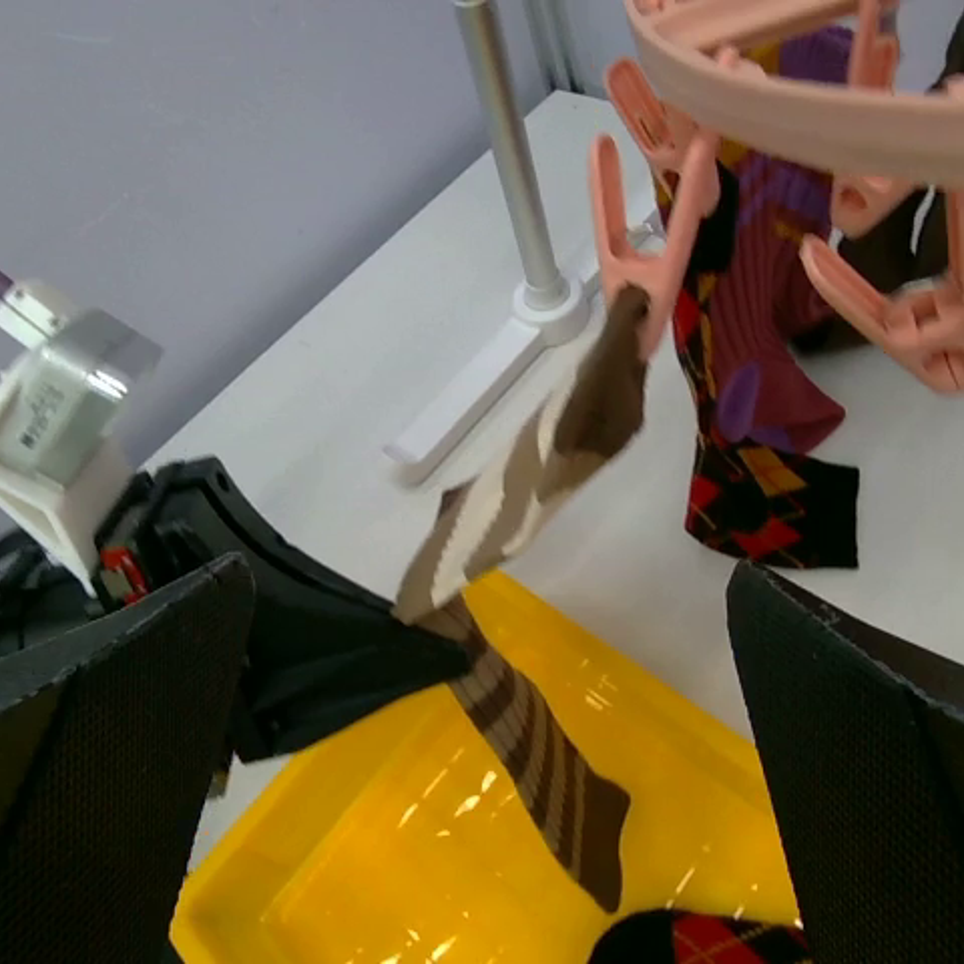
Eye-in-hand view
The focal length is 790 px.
Input: Robot, how far are your fingertips from the dark argyle sock @ (x=655, y=934)?
Output: Around 30.0 centimeters.
